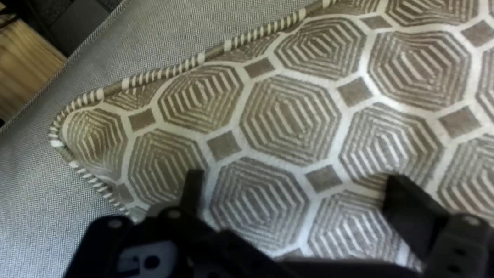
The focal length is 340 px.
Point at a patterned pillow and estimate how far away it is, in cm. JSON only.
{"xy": [357, 92], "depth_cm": 16.2}
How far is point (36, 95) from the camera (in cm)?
26.5
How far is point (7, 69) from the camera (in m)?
0.489
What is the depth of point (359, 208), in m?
0.156
